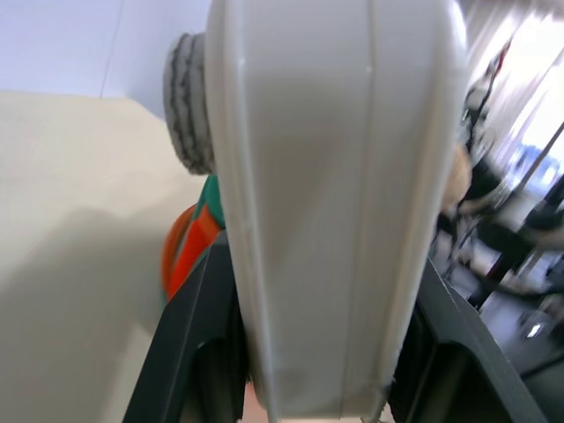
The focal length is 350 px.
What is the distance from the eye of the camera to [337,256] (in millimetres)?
55

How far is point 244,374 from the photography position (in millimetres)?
64

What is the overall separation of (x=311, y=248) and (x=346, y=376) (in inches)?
1.08

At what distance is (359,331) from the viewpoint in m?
0.059

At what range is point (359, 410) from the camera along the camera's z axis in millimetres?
70

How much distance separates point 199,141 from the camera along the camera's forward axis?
60 millimetres

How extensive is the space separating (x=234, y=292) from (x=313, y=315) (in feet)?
0.050

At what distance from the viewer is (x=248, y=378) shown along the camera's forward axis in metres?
0.068

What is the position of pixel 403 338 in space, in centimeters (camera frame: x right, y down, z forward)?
(2.1, 2.2, 6.0)

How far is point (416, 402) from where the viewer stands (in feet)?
0.200

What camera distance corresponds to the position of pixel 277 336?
0.060m

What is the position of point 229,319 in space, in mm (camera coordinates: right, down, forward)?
(-9, 18, 59)

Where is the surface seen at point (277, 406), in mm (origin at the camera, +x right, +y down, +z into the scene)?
(-1, 39, 69)

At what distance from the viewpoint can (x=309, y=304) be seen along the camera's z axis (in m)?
0.057

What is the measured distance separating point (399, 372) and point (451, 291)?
0.71 inches
